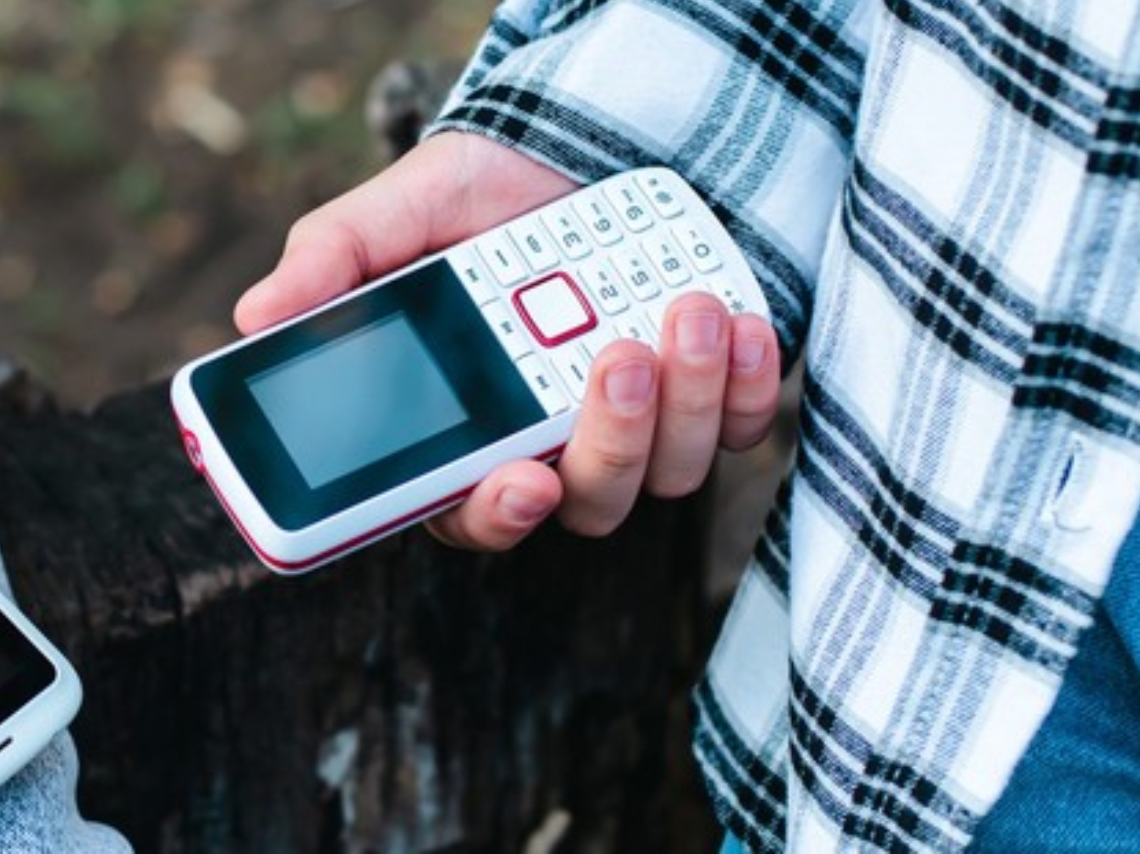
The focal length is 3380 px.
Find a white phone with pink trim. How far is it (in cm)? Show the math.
Position in the image: (446, 366)
Endpoints: (215, 492), (715, 218)
Size in the image = √((715 - 215)² + (492 - 218)²) = 570 px
Actual size ≈ 10.8 cm
Distance = focal length × actual size / size in the image = 3380 × 10.8 / 570 = 64.0 cm
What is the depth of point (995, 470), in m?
0.582
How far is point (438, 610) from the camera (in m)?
0.768
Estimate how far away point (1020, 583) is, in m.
0.583
